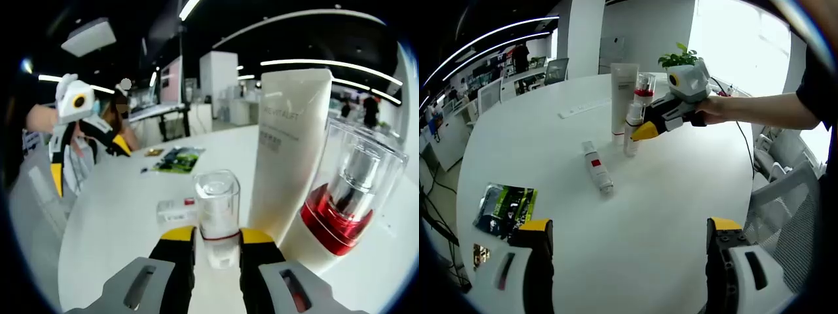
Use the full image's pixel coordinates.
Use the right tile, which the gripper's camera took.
Point <597, 218> is at a depth of 7.9 inches.
Point <739, 209> lies at roughly 8.7 inches from the camera.
From where the picture was taken, point <722, 244> is about 2.4 inches away.
The desk near <667, 217> is at a depth of 8.3 inches.
In camera coordinates, point <635, 208> has a depth of 8.7 inches.
The camera sees point <659, 222> at a depth of 8.0 inches.
When point <736, 124> and point <727, 152> are compared by distance to the camera, the closer is point <727, 152>.
